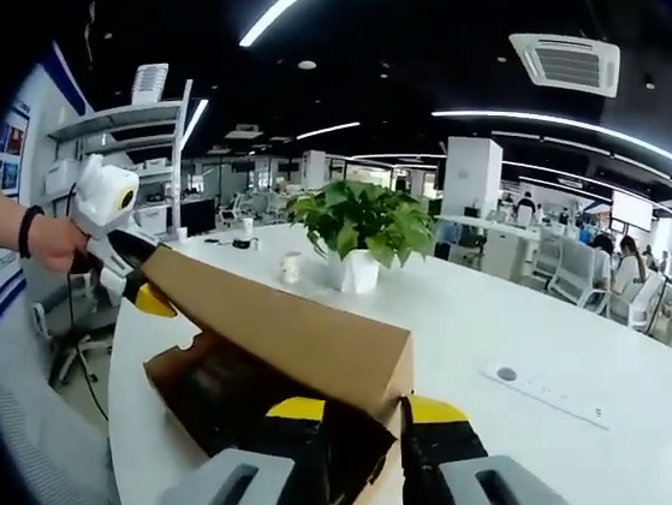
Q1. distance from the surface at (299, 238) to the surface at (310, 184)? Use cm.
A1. approx 490.5 cm

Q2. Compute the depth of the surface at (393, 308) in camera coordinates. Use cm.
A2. 60.1 cm from the camera.

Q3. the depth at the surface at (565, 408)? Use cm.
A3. That's 22.3 cm.

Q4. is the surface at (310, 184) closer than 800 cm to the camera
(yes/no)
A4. yes

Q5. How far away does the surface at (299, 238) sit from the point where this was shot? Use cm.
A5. Roughly 134.7 cm from the viewpoint.

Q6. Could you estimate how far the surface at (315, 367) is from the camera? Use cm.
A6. Approximately 10.0 cm.

